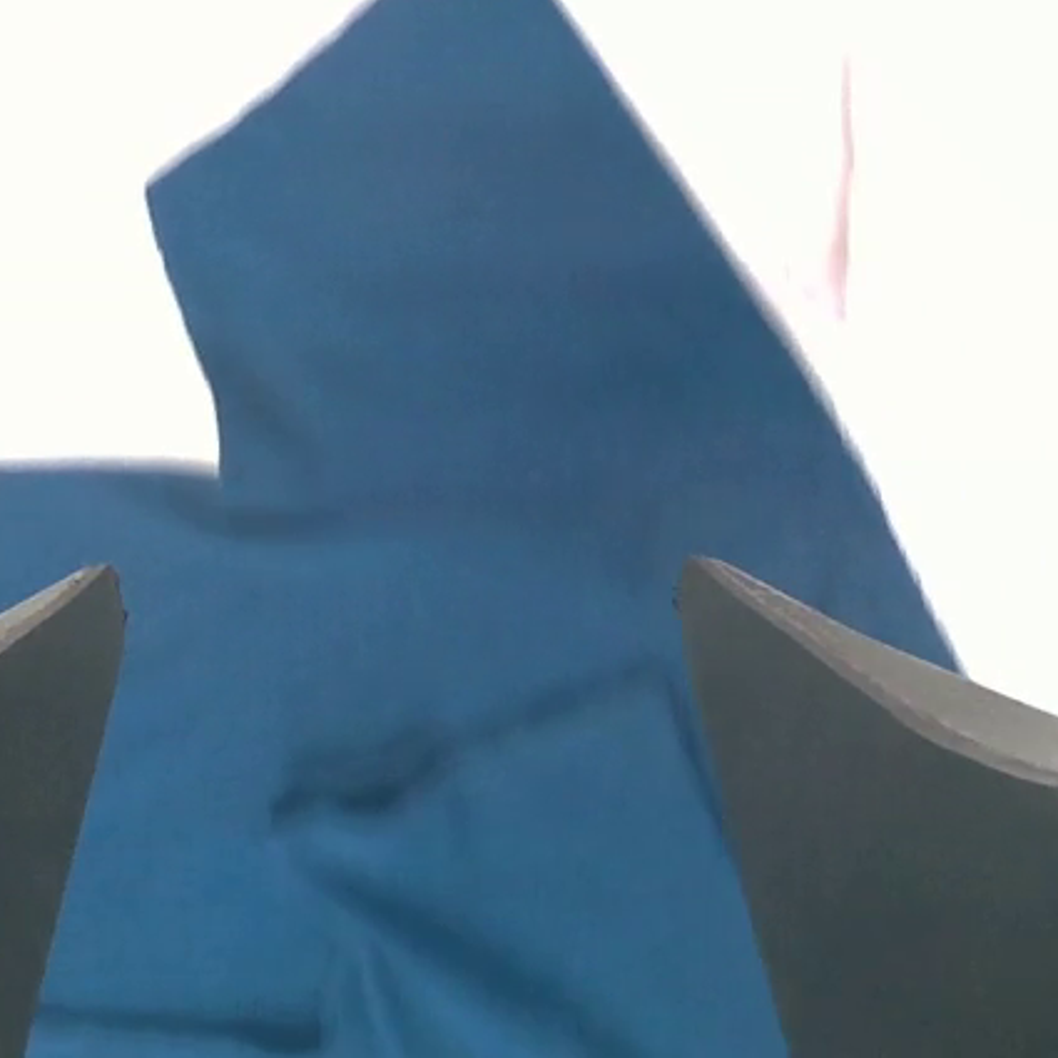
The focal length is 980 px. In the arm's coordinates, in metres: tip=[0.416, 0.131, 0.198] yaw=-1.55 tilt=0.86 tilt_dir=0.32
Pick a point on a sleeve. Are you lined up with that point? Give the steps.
Sleeve: pixel (429, 312)
Going straight down, the gripper lands at: (594, 475)
Error right in the picture ≈ -0.057 m
Error up in the picture ≈ 0.054 m
Picture right, in the arm's axes = (cos(yaw), sin(yaw)) = (cos(-1.55), sin(-1.55)) = (0.021, -1.000)
Picture up, in the arm's axes = (-sin(yaw), cos(yaw)) = (1.000, 0.021)
Move = error right × picture right + error up × picture up = -0.057 × (0.021, -1.000) + 0.054 × (1.000, 0.021) = (0.053, 0.058) m
Target = tip + move = (0.416, 0.131) + (0.053, 0.058) = (0.469, 0.189) m
Length of the move = √(0.053² + 0.058²) = 0.079 m
Lined up (within 0.02 m)? 0.079 ≥ 0.02, so no
